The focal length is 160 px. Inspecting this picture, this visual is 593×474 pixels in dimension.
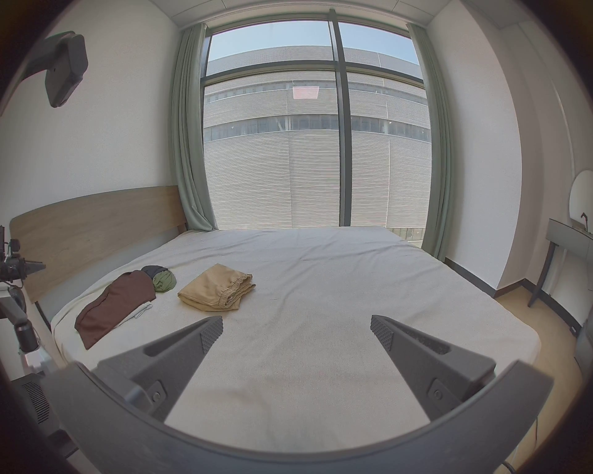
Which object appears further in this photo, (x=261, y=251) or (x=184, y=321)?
(x=261, y=251)

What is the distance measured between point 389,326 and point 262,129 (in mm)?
1692

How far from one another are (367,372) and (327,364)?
0.09 metres

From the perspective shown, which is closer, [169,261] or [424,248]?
[169,261]

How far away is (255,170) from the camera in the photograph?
1430 millimetres

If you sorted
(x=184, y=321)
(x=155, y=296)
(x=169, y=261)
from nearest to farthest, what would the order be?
(x=184, y=321) → (x=155, y=296) → (x=169, y=261)

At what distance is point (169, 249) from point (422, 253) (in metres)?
1.69

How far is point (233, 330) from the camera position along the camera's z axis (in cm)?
39.5

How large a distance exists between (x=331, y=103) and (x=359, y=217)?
1167 mm

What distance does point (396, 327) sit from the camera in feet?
0.23

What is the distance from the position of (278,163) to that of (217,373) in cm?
152.7

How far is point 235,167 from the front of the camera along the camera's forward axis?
4.637 feet

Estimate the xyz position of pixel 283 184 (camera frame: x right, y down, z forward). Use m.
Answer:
(-0.110, -0.501, 1.474)

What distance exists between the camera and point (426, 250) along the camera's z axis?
55.13 inches

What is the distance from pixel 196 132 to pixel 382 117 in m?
1.75

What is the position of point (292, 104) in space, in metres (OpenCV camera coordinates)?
(-0.031, -1.272, 1.264)

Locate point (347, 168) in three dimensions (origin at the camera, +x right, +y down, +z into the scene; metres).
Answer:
(0.457, -0.607, 1.315)

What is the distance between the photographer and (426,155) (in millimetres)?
1245

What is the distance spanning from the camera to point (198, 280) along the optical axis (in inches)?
21.89

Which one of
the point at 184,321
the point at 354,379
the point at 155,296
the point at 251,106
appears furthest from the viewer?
the point at 251,106

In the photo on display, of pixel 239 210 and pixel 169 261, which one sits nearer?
pixel 169 261

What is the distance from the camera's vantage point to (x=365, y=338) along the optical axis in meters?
0.35

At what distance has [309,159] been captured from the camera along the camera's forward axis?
1.42 metres
